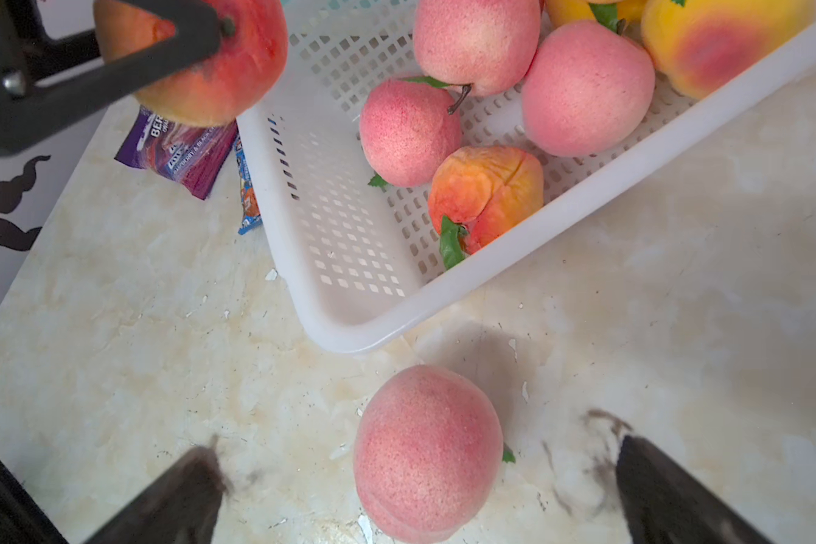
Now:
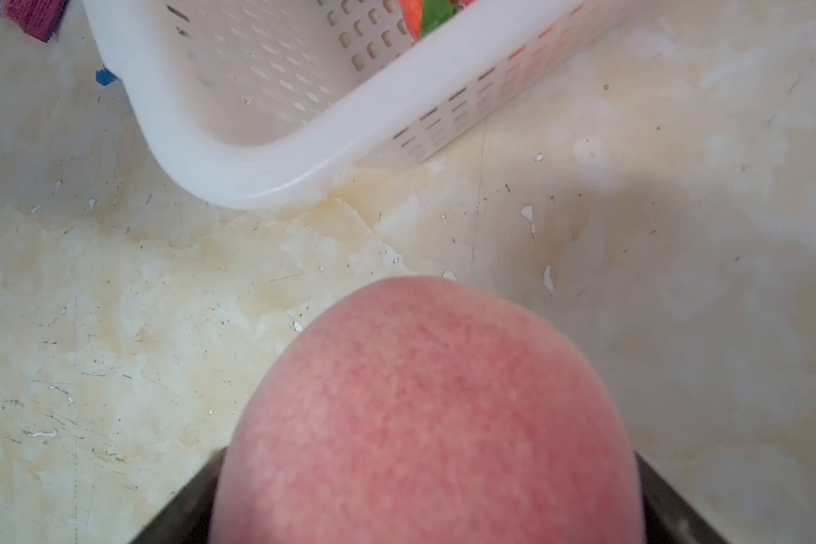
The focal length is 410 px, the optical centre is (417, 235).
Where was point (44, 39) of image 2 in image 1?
[203, 198]
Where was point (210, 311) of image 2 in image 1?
[301, 397]
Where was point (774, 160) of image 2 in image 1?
[670, 320]
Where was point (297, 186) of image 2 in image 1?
[369, 348]
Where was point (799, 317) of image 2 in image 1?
[686, 430]
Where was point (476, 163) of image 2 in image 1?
[480, 306]
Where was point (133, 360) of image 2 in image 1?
[248, 428]
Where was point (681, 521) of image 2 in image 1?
on the gripper
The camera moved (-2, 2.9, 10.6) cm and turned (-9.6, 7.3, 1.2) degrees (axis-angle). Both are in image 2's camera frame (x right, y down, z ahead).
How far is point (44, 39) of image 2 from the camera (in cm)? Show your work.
Match in image 1: (203, 198)
Lens distortion: small, but non-square pixels can throw off triangulation
Depth ≈ 29.0 cm
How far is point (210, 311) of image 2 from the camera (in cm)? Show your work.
Match in image 1: (301, 397)
Lens distortion: small, but non-square pixels can throw off triangulation
Depth ≈ 21.7 cm
